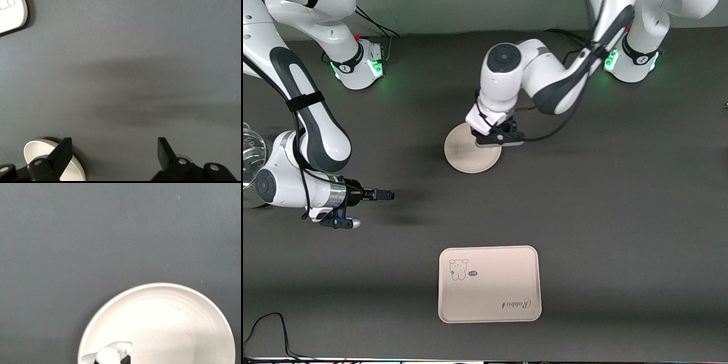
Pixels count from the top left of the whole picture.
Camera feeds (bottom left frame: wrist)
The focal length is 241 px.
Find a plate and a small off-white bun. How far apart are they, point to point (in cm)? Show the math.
Plate: pixel (176, 336), depth ≈ 32.0 cm
Small off-white bun: pixel (109, 354), depth ≈ 14.1 cm
Offset in the image plane ≈ 7.9 cm
Depth offset = 32.0 - 14.1 = 17.9 cm
Total distance = sqrt(offset in the image plane^2 + depth offset^2) = sqrt(7.9^2 + 17.9^2) = 19.6 cm
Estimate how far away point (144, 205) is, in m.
0.299
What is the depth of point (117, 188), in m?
0.293
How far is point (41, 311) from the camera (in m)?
0.303
